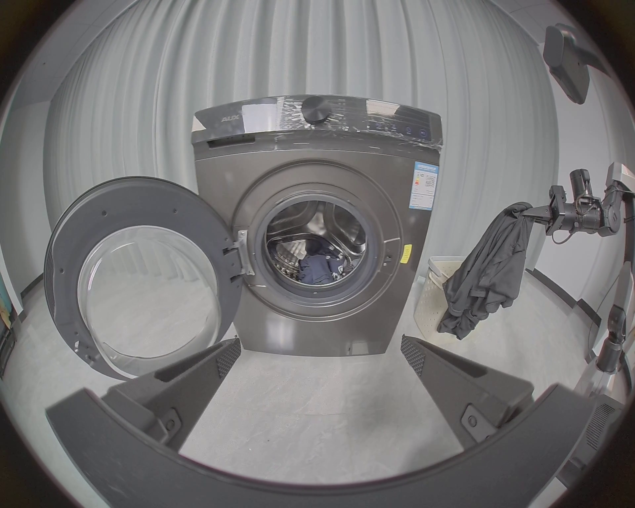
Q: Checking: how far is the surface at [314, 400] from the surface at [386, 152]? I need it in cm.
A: 75.5 cm
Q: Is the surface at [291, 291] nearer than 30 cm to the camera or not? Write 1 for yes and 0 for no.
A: 0
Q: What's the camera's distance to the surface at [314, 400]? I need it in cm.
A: 47.6 cm
